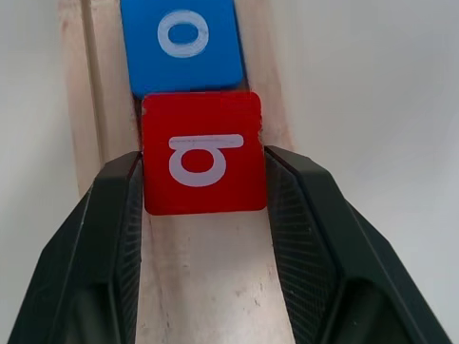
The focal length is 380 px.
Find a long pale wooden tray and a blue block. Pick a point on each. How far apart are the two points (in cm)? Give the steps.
Long pale wooden tray: pixel (210, 289), depth ~ 10.5 cm
Blue block: pixel (178, 25), depth ~ 10.9 cm
Offset across the image ~ 7.6 cm
Depth offset = 10.9 - 10.5 = 0.4 cm
Distance = sqrt(offset across the image**2 + depth offset**2) = sqrt(7.6**2 + 0.4**2) = 7.6 cm
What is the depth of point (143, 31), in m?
0.110
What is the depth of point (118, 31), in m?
0.115
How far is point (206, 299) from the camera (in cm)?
10.5
